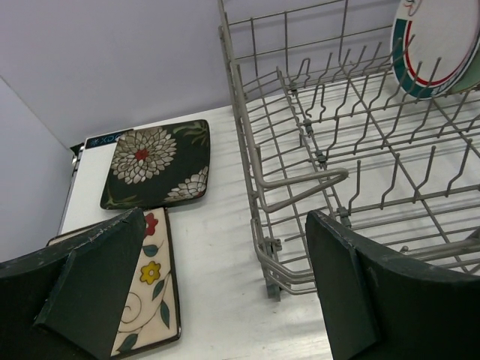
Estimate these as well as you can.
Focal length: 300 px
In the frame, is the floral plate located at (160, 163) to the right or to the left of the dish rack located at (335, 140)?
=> left
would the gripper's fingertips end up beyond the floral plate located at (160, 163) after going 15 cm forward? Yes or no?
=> no
